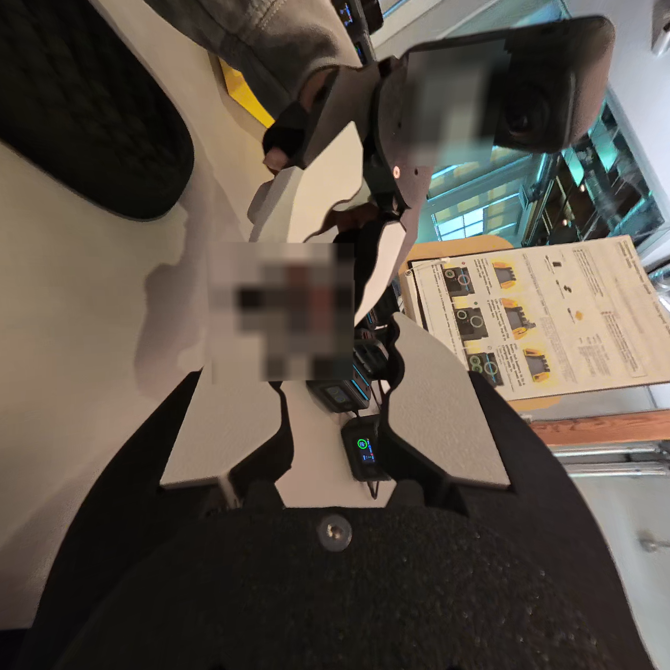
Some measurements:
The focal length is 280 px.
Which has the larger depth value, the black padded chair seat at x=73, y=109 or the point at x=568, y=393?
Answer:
point at x=568, y=393
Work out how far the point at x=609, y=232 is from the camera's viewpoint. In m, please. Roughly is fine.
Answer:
3.5
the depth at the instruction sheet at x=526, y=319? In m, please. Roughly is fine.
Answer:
0.5
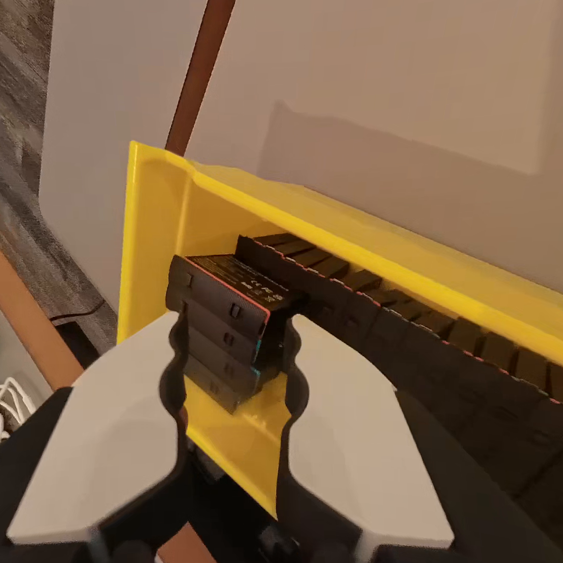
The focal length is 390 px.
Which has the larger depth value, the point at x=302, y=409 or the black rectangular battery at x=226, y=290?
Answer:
black rectangular battery at x=226, y=290
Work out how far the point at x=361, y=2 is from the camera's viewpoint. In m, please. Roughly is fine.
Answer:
0.2
